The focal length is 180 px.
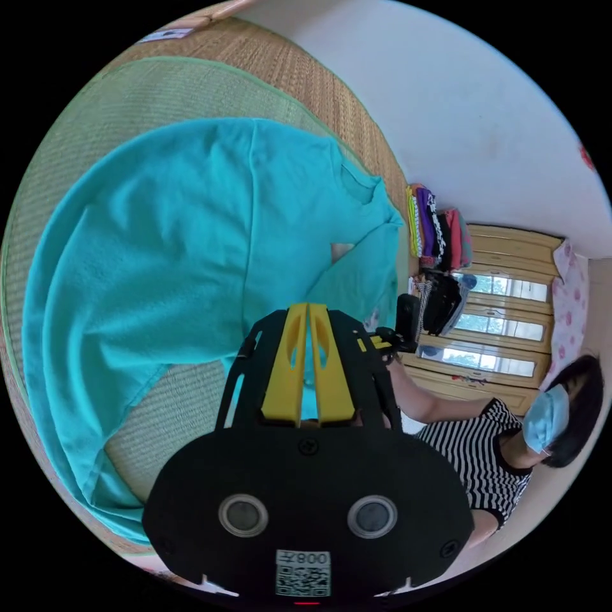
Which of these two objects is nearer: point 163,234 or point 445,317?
point 163,234

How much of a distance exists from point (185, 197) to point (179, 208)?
0.01 meters

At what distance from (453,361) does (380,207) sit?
1863mm

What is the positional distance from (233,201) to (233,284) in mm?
84

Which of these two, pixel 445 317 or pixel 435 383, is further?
pixel 435 383

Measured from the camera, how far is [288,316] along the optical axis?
0.360 feet

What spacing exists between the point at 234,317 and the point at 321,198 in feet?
0.71

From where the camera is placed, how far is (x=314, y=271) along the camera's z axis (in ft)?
0.86

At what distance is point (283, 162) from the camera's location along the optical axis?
0.18 m

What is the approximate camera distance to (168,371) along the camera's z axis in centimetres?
13.0

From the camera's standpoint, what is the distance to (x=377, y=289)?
1.489 ft

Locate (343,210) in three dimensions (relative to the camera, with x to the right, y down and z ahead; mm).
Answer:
(62, -184, 291)

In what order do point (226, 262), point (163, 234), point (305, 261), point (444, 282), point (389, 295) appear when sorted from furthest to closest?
point (444, 282) → point (389, 295) → point (305, 261) → point (226, 262) → point (163, 234)

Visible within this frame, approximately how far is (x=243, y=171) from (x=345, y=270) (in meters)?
0.23

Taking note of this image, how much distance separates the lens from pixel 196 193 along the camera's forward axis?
0.12m

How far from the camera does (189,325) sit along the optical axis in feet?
0.43

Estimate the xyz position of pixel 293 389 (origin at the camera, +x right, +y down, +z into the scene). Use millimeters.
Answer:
(-6, 32, 71)

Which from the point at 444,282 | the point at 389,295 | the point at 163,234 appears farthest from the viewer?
the point at 444,282

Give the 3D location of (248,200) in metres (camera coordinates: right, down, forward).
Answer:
(-0.063, -0.116, 0.159)

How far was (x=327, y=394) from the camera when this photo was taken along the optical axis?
0.225 ft

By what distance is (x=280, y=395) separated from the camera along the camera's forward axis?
0.223 ft

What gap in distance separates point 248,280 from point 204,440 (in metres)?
0.16

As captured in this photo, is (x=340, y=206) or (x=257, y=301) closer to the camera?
(x=257, y=301)
